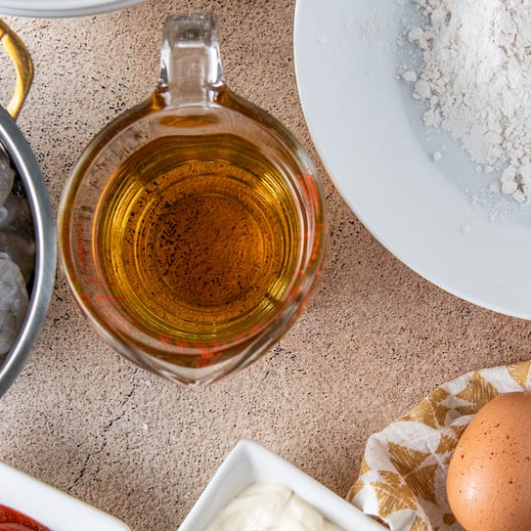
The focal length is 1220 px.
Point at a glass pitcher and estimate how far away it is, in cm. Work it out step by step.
Location: (192, 220)
Opposite edges: (192, 16), (192, 381)
Size in pixels = 381 − 16 = 365 px
True size ≈ 14.0 cm
Depth = focal length × true size ÷ size in pixels = 1220 × 14.0 ÷ 365 = 46.8 cm
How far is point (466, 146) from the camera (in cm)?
46.0
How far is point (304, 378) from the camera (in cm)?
49.7
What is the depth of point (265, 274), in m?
0.47
